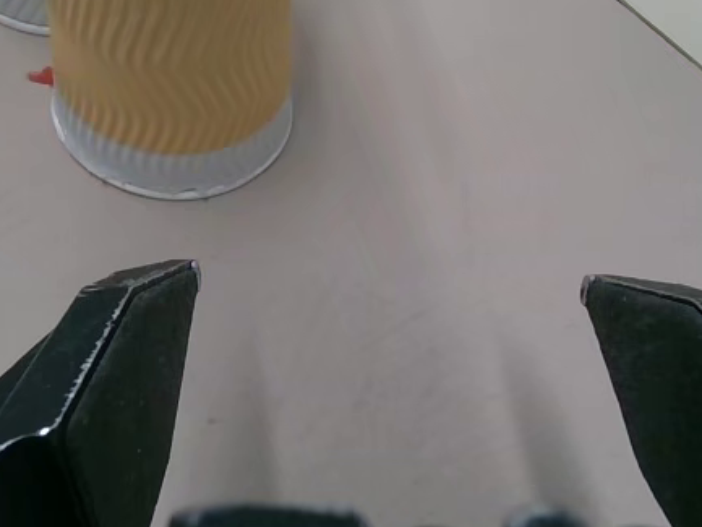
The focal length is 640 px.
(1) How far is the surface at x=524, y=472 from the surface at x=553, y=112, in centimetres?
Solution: The distance is about 14.3 cm.
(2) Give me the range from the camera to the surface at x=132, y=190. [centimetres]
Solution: The surface at x=132, y=190 sits about 19.0 cm away.
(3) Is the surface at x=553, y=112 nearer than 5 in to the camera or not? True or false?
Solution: False.
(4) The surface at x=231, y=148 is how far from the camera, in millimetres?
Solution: The camera is 185 mm from the surface at x=231, y=148.
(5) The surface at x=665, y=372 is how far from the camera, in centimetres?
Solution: I'd say 8.2 cm.
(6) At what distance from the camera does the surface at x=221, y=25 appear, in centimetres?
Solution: Its depth is about 15.0 cm.
